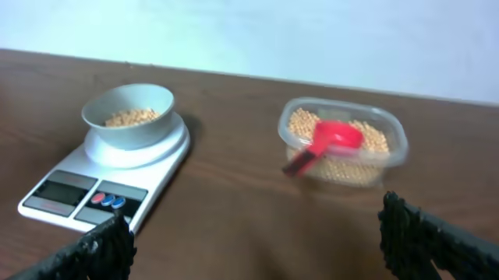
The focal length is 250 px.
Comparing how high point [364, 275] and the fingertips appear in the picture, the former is lower.
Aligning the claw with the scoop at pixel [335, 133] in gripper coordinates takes 0.112 metres right and 0.057 metres down.
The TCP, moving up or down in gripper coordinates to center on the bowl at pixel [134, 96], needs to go 0.033 metres down.
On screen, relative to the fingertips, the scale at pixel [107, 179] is higher.
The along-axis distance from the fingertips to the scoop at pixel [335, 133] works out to 0.227 metres.
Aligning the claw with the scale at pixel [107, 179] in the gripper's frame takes 0.180 metres left and 0.111 metres down.
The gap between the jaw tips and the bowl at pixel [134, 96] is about 0.365 metres.
